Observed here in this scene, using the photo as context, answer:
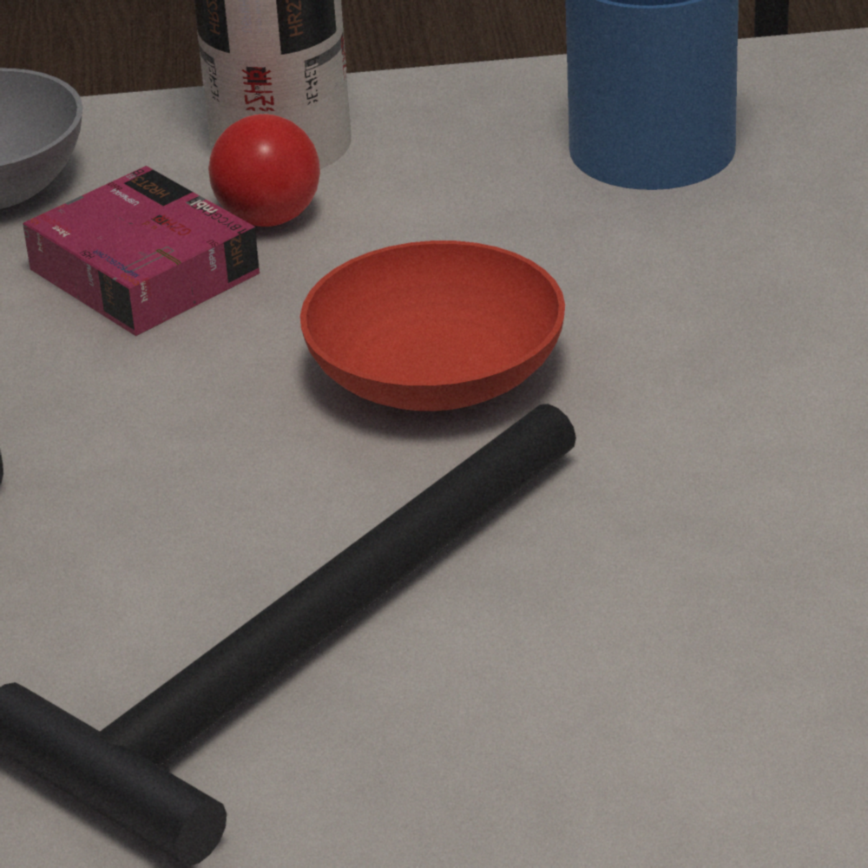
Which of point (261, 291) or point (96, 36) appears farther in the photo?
point (96, 36)

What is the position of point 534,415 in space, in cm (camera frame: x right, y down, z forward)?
(4.4, -0.8, 118.4)

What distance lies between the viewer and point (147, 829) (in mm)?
997

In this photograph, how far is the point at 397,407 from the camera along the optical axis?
1214mm

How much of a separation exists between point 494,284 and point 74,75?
5.858 ft

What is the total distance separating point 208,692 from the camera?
1.050 meters

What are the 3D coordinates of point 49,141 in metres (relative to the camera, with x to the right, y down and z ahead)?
(-0.205, -0.156, 1.432)

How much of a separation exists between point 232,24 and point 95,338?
0.187 metres

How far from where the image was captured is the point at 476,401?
121.1 cm

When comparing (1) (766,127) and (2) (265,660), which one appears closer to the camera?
(2) (265,660)

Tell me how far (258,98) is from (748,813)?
53.6cm

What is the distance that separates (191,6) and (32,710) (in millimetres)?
2164

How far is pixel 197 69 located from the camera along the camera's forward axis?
9.793ft

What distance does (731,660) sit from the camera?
42.60 inches

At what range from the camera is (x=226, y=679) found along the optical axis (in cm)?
105.5

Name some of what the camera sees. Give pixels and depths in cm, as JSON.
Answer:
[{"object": "hammer", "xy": [259, 654], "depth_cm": 106.7}, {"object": "ball", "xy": [264, 169], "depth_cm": 133.8}]

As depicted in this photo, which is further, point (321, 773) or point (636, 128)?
point (636, 128)

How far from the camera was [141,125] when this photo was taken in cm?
147.0
